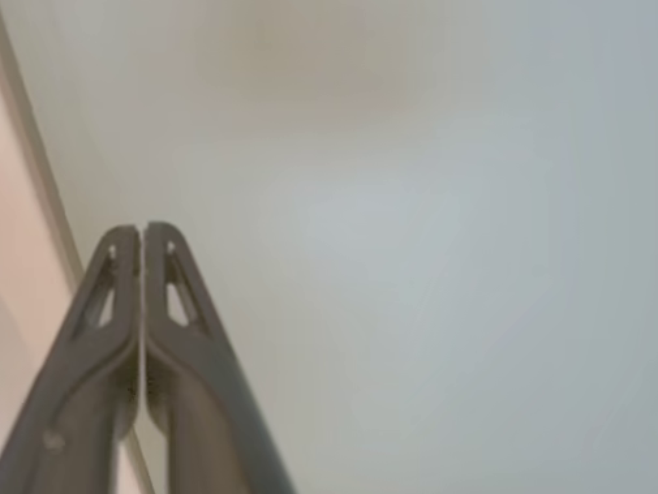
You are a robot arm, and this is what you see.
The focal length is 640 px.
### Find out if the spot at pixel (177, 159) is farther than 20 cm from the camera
yep

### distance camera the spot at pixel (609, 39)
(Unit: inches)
About 12.7 in.

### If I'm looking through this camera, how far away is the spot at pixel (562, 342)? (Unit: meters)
I'd estimate 0.434 m.

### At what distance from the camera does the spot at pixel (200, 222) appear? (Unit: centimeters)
The spot at pixel (200, 222) sits about 35.1 cm away.

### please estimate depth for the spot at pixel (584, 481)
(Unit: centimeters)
Its depth is about 51.7 cm.

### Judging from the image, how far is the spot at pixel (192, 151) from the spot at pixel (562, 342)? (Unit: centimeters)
Estimated: 25.0 cm.

